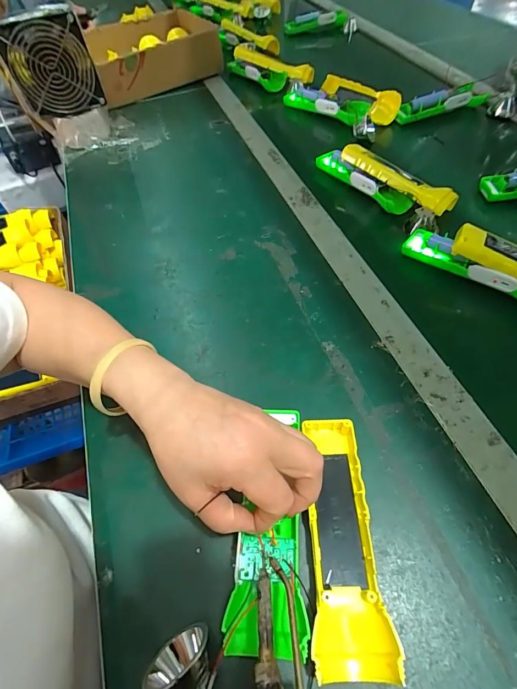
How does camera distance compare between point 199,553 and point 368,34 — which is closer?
point 199,553

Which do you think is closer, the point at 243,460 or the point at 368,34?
the point at 243,460

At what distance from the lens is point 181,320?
394 millimetres

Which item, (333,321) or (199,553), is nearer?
(199,553)

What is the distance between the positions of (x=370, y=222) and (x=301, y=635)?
486 mm

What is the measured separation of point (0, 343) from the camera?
0.264m

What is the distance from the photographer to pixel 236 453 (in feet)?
0.677

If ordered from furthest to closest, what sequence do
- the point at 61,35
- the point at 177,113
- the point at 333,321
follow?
1. the point at 177,113
2. the point at 61,35
3. the point at 333,321

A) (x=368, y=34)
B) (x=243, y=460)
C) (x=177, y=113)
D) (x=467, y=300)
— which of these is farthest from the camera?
(x=368, y=34)

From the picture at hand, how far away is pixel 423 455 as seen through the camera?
0.971ft

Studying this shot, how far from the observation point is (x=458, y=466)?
0.953ft

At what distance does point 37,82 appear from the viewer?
0.550 meters

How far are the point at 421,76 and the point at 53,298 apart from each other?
1104 millimetres

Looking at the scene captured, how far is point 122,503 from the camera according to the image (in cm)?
28.8

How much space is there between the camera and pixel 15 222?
66.0 centimetres

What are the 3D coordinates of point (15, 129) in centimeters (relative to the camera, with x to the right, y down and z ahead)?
(-56.9, -50.3, 83.6)

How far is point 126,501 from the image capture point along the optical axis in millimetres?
288

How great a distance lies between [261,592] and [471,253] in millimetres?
367

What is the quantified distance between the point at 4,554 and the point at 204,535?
131 millimetres

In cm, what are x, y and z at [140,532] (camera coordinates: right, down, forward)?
(-9.2, 14.6, 27.7)

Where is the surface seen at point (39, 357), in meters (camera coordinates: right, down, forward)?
(-0.177, 0.010, 0.288)

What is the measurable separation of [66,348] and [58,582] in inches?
6.03

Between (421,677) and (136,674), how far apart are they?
180 millimetres
